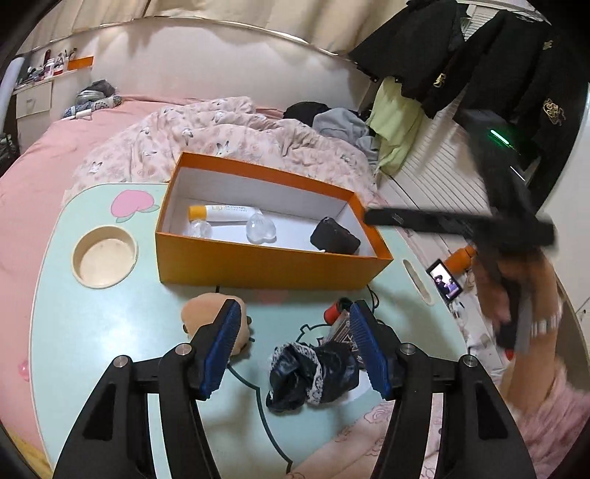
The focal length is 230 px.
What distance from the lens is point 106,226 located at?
18.8cm

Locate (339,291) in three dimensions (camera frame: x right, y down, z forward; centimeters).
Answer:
(5.7, 5.5, 27.6)

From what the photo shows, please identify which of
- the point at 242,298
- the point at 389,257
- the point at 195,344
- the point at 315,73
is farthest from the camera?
the point at 315,73

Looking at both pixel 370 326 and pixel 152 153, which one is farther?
pixel 152 153

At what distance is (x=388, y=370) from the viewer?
0.066 meters

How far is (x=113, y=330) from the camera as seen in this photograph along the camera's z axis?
136mm

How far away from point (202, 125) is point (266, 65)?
644 mm

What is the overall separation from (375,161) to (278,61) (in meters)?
0.838

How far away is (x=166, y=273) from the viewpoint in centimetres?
17.8

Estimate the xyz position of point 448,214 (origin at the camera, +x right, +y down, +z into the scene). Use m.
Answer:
(0.111, -0.023, 0.134)

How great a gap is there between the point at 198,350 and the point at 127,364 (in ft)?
0.103

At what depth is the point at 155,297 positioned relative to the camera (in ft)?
0.574

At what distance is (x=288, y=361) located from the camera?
0.148 metres

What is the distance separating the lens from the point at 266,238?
278 millimetres

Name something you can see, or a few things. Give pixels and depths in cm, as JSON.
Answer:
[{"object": "bench", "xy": [110, 324], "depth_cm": 13.7}, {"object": "orange box", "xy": [273, 254], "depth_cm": 18.5}, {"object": "lip-balm tube", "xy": [221, 213], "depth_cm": 25.2}]

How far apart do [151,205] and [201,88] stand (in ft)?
4.158

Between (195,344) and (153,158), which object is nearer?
(195,344)

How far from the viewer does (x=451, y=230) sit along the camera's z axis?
5.26 inches
